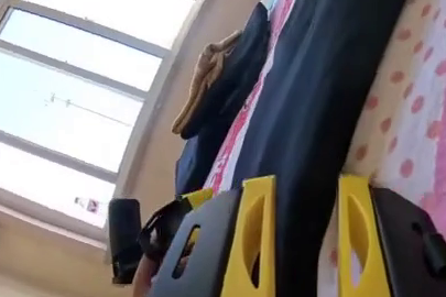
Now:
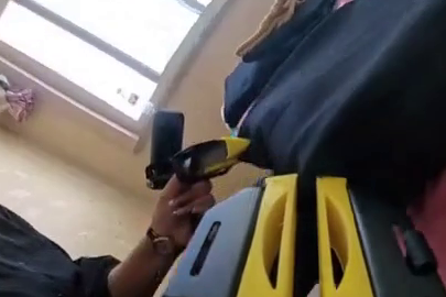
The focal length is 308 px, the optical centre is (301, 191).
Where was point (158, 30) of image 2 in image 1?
[105, 127]
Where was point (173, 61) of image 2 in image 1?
[126, 156]
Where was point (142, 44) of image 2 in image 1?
[92, 145]
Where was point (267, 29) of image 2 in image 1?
[197, 92]
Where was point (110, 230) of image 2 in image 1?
out of view
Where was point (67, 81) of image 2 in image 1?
[23, 200]
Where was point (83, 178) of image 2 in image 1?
out of view
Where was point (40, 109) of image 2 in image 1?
out of view
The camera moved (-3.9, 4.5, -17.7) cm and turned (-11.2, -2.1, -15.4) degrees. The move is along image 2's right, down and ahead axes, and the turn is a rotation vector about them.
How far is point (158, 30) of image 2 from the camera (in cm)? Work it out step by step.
Same point in image 1: (105, 127)
Lens distortion: too large to triangulate
Estimated depth ≈ 182.6 cm
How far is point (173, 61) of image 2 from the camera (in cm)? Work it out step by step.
Same point in image 1: (126, 156)
Lens distortion: too large to triangulate
Estimated depth ≈ 185.2 cm
